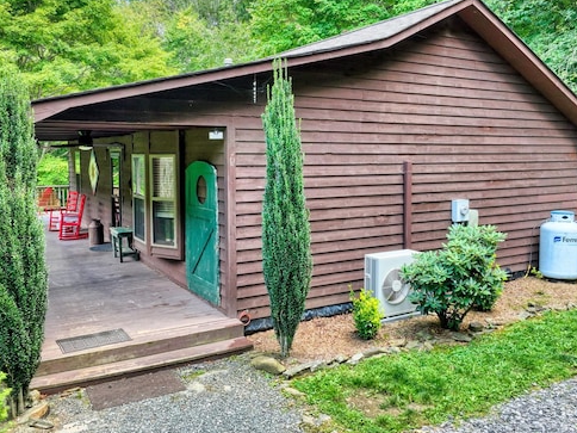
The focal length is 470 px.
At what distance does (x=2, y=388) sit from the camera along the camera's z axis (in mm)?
3576

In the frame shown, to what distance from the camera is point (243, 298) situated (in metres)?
5.14

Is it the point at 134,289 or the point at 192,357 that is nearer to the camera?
the point at 192,357

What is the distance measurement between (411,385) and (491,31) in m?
5.01

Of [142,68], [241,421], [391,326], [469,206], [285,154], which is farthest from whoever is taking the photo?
[142,68]

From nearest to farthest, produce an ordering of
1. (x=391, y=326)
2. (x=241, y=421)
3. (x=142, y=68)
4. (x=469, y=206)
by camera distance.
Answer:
1. (x=241, y=421)
2. (x=391, y=326)
3. (x=469, y=206)
4. (x=142, y=68)

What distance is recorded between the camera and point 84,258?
8.45 m

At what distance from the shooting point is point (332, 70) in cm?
550

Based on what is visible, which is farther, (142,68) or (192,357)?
(142,68)

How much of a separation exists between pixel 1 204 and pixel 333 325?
3.54m

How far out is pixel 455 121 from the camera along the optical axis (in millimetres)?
6621

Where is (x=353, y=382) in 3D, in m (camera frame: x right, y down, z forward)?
(0.54, 1.38, 3.99)

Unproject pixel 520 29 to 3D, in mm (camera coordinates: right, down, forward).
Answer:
(6225, -5024, 12271)

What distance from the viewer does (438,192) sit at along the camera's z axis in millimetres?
6555

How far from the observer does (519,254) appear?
7.54 m

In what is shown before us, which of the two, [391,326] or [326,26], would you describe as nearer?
[391,326]

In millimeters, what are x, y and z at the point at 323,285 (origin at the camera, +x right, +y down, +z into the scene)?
(423, 819, 5673)

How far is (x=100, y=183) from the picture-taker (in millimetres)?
10365

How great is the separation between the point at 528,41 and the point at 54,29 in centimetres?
1159

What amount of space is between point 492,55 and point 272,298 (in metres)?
5.08

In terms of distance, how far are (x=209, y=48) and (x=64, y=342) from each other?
18.1m

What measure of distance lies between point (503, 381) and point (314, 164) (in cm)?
292

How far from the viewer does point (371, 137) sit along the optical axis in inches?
232
